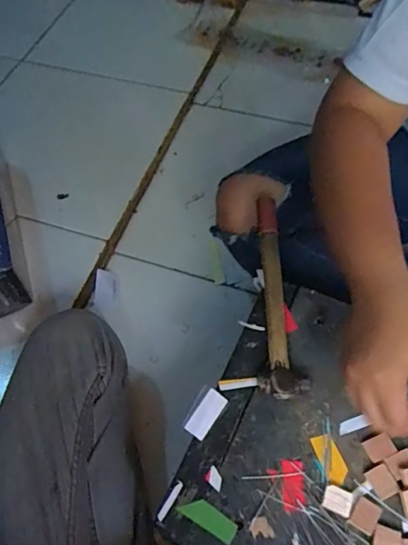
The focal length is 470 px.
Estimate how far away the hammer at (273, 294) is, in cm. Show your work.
Opposite edges: (258, 200), (294, 396)
Real span across the view ~ 20.9 cm
Apparent span = sqrt((294 - 258)**2 + (396 - 200)**2) = 199 px
Distance = focal length * real span / apparent span = 470 * 20.9 / 199 = 49.4 cm
